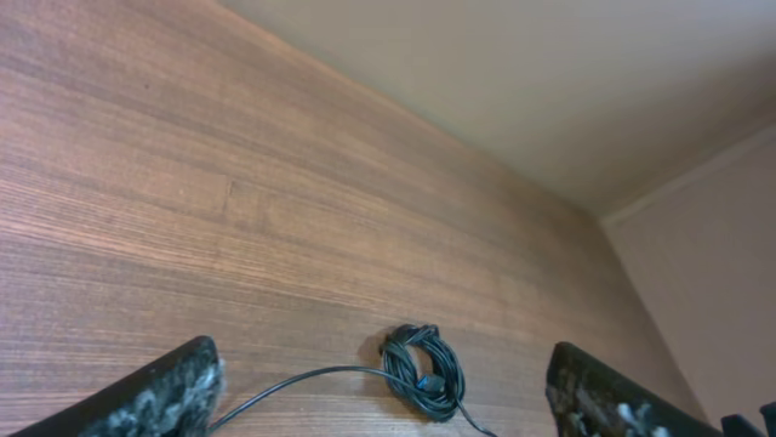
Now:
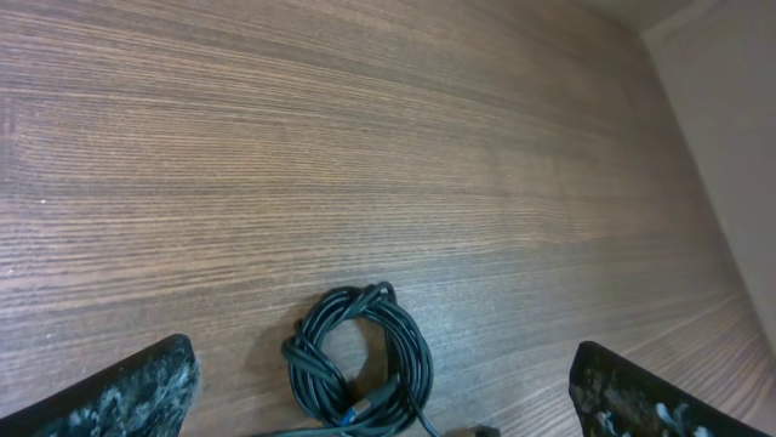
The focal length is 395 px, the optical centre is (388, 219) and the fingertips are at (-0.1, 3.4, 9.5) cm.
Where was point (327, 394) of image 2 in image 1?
[407, 373]
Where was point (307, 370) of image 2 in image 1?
[397, 355]
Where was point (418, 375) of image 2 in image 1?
[457, 381]
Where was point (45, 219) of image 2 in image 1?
[276, 249]
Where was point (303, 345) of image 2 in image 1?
[395, 342]
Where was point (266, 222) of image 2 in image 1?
[370, 279]
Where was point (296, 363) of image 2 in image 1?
[391, 350]
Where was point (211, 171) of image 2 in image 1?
[345, 246]
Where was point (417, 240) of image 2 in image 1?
[450, 314]
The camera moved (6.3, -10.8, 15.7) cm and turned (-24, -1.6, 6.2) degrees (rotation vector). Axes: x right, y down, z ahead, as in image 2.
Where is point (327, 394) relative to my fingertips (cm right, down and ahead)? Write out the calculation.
Match in image 1: (407, 373)
Lens distortion: small
With the camera's turn undone = (407, 373) rotated by (24, 1.6, -6.2) degrees = (423, 197)
Disparity in y = 197 - 394 = -197 px
Pixels from centre = 197 - 219 = -22 px
Depth = (focal length * move down - pixels from centre * move ahead) / disparity = (395 * (-10.8) - (-22) * 15.7) / (-197) = (-4266 - (-345.4)) / (-197) = -3920.6 / (-197) = 19.9 cm
Right of the camera = (x - centre x) * depth / focal length = (327 - 388) * 19.9 / 395 = -3.1 cm
Down from the camera = (y - centre y) * depth / focal length = (394 - 219) * 19.9 / 395 = 8.8 cm
From the fingertips = (right, down, depth) - fingertips = (-3.1, 8.8, 19.9) - (-0.1, 3.4, 9.5) = (-3.0, 5.4, 10.4) cm
Would the fingertips close on that exact spot? no
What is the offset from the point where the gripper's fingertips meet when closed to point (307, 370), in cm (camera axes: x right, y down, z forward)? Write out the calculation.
Match in image 1: (397, 355)
Lens distortion: small
With the camera's turn undone = (397, 355) rotated by (24, 1.6, -6.2) degrees = (413, 183)
Disparity in y = 183 - 370 = -187 px
Pixels from centre = 183 - 219 = -36 px
Depth = (focal length * move down - pixels from centre * move ahead) / disparity = (395 * (-10.8) - (-36) * 15.7) / (-187) = (-4266 - (-565.2)) / (-187) = -3700.8 / (-187) = 19.8 cm
Right of the camera = (x - centre x) * depth / focal length = (307 - 388) * 19.8 / 395 = -4.1 cm
Down from the camera = (y - centre y) * depth / focal length = (370 - 219) * 19.8 / 395 = 7.6 cm
From the fingertips = (right, down, depth) - fingertips = (-4.1, 7.6, 19.8) - (-0.1, 3.4, 9.5) = (-4.0, 4.2, 10.3) cm
Would the fingertips close on that exact spot? no
